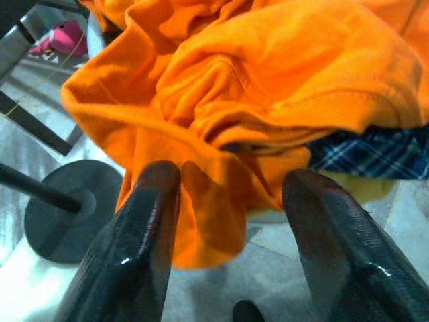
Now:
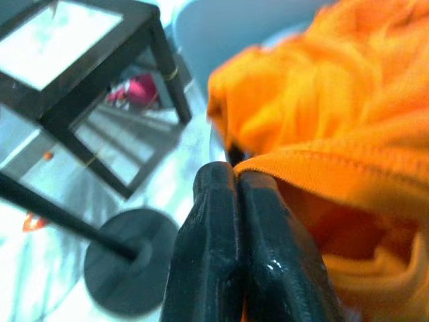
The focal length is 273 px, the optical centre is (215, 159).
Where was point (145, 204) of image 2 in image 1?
[85, 156]
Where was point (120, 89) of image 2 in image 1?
[45, 40]
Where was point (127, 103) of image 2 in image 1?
[55, 56]
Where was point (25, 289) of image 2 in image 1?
out of view
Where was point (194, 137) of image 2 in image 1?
hidden
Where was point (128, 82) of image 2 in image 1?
[52, 32]
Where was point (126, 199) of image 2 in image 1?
[65, 155]
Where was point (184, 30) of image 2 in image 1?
out of view
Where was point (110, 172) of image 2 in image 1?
[39, 123]
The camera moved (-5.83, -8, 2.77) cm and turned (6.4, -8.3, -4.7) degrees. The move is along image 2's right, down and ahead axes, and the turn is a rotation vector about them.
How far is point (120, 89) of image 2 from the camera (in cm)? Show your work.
In image 1: (45, 40)
Lens distortion: small
Corrected for the turn = (45, 40) rotated by (-6.4, 8.3, 4.7) degrees = (109, 71)
Shift in y = 71 - 89 = -18 px
Pixels from centre = 71 - 159 = -88 px
Depth = (focal length * move down - pixels from centre * move ahead) / shift = (273 * (-8) - (-88) * 2.77) / (-18) = (-2184 - (-243.76)) / (-18) = -1940.24 / (-18) = 107.8 cm
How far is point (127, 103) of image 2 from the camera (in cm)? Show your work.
In image 1: (55, 56)
Lens distortion: small
Corrected for the turn = (55, 56) rotated by (-6.4, 8.3, 4.7) degrees = (115, 85)
Shift in y = 85 - 103 = -18 px
Pixels from centre = 85 - 159 = -74 px
Depth = (focal length * move down - pixels from centre * move ahead) / shift = (273 * (-8) - (-74) * 2.77) / (-18) = (-2184 - (-204.98)) / (-18) = -1979.02 / (-18) = 109.9 cm
